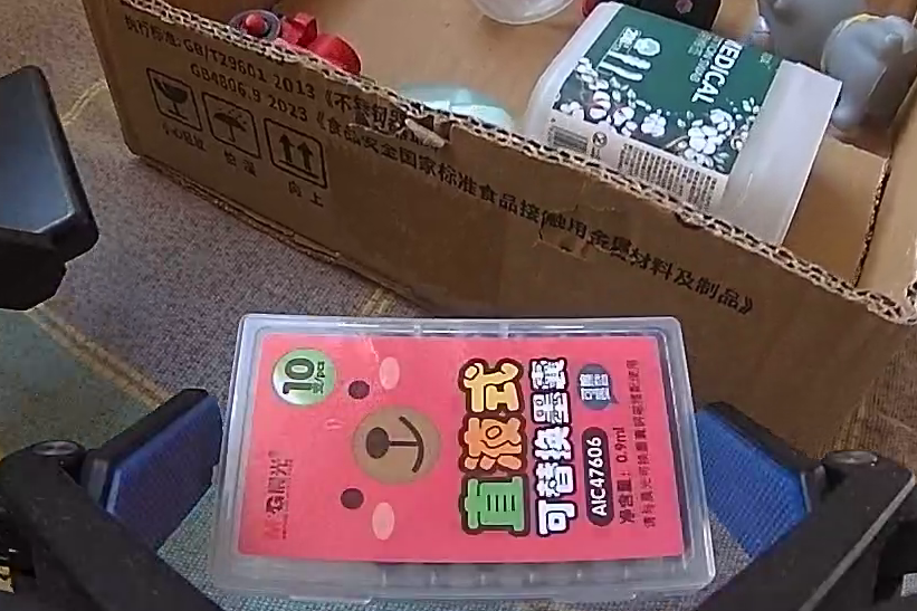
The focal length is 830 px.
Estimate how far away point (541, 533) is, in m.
0.122
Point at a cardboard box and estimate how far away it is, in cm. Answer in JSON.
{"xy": [464, 217], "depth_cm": 21.0}
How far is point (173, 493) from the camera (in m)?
0.114
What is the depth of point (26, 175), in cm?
17.3
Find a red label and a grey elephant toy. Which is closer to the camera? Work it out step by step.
Red label: pixel (383, 449), depth: about 13.0 cm
Grey elephant toy: pixel (811, 10), depth: about 28.2 cm
Comparison: 13.0 < 28.2
Closer: red label
